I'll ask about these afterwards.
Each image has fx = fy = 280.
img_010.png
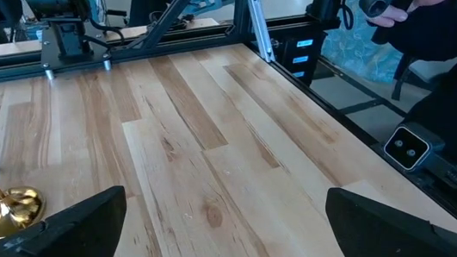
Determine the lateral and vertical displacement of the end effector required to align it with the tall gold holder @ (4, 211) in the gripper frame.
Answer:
left 225 millimeters, down 100 millimeters
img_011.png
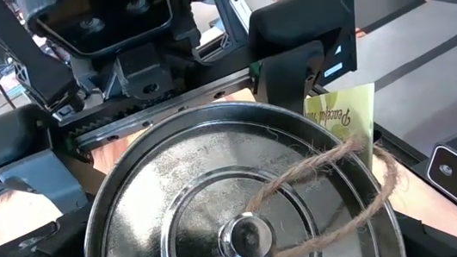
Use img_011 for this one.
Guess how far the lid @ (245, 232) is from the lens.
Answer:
69 millimeters
